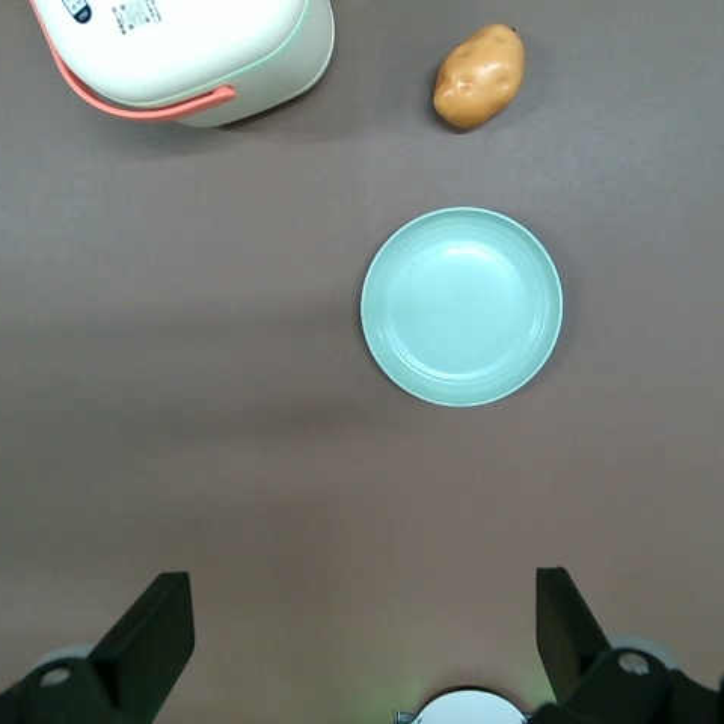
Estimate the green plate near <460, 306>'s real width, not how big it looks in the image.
8.0 in
